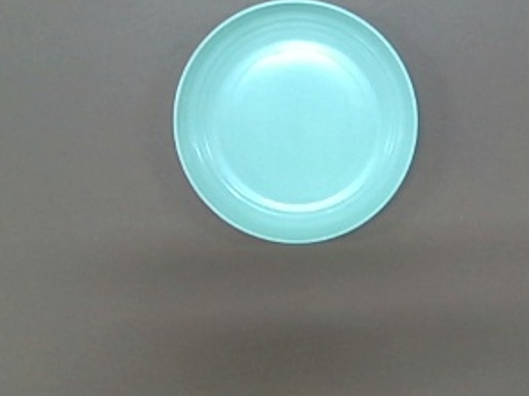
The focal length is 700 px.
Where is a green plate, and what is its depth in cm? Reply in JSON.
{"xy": [296, 113], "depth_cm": 58.2}
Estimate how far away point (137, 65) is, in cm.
58.1
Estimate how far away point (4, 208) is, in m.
0.60
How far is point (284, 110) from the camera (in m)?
0.58
